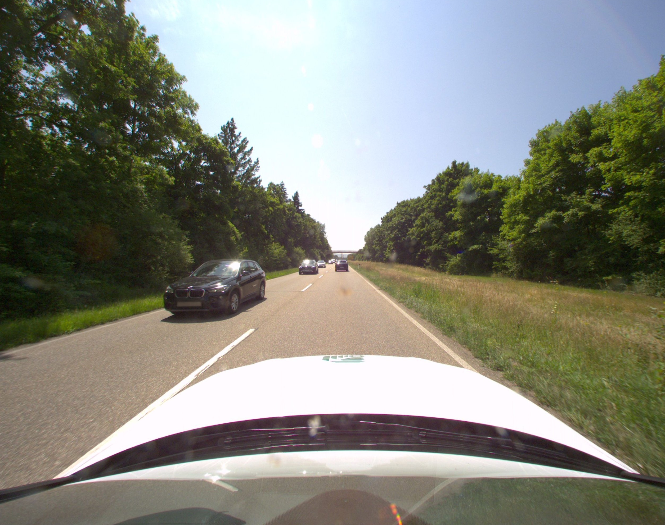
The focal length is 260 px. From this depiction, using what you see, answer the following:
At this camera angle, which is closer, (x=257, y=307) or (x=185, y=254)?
(x=257, y=307)

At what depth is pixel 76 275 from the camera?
9572 millimetres

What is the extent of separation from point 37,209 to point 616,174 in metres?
29.1

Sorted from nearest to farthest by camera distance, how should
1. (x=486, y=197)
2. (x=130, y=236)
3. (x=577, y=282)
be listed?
(x=130, y=236) < (x=577, y=282) < (x=486, y=197)

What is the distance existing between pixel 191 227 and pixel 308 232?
188 feet

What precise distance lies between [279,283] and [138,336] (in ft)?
39.3

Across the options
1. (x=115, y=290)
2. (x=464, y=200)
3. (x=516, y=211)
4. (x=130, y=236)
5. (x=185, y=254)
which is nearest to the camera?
(x=115, y=290)

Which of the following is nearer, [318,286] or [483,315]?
[483,315]

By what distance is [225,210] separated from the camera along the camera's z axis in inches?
921

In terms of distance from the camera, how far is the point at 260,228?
1564 inches

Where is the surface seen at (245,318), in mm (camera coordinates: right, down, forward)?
(-2330, 1474, 7031)

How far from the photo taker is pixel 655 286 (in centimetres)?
1315

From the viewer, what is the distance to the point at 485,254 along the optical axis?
31.6m

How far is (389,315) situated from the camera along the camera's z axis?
684 centimetres

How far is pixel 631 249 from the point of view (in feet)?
50.4

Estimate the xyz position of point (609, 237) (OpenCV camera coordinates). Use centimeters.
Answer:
(1821, -161, 1632)

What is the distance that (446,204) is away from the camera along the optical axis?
3830 cm

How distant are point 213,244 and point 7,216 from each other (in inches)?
460

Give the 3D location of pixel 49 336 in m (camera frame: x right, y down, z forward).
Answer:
(-5.83, 1.51, 5.51)

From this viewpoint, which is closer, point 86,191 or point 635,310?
point 635,310

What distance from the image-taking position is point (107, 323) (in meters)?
6.72

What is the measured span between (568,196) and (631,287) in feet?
25.3

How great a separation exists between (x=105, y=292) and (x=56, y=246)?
113 inches
